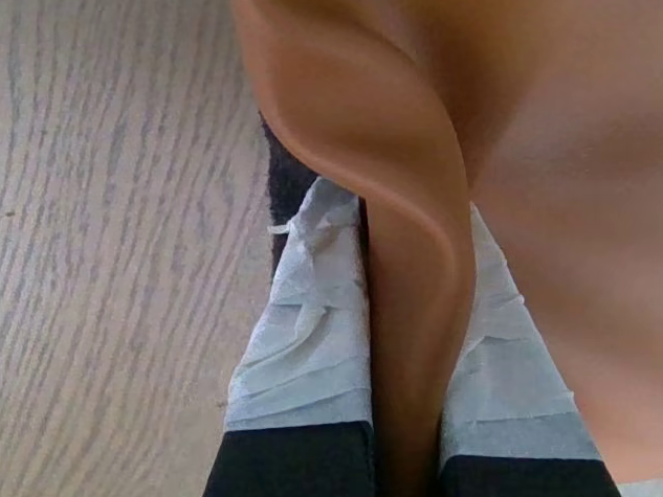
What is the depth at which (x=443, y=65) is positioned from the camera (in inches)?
5.46

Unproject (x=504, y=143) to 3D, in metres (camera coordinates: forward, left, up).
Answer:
(0.160, -0.040, 0.025)

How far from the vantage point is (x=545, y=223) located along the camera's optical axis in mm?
173

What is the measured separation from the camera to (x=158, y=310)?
0.977 feet

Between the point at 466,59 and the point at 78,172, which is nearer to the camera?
the point at 466,59

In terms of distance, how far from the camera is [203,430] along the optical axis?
34.0 cm

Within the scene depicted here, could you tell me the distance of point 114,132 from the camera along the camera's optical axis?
0.25 m

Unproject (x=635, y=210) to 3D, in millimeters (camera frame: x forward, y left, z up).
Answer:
(172, -77, 10)

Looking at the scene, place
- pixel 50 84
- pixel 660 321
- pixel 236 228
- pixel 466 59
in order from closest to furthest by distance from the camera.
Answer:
pixel 466 59 < pixel 660 321 < pixel 50 84 < pixel 236 228

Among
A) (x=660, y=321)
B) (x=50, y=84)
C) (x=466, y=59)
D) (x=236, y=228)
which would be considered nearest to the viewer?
(x=466, y=59)

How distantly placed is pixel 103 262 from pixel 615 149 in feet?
0.65

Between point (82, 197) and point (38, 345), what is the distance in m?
0.07

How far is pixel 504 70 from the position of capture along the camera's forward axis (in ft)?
0.48

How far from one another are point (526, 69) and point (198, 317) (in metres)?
0.20

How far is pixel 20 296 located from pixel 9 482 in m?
0.10

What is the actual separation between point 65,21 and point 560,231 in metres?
0.18

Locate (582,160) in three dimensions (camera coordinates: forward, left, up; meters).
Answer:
(0.164, -0.060, 0.021)

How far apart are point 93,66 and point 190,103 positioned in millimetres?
38

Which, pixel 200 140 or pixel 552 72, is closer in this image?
pixel 552 72

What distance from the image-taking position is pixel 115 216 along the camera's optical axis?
0.884 ft

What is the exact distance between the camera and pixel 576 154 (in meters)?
0.16

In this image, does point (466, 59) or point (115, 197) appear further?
point (115, 197)

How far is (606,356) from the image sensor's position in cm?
19.3
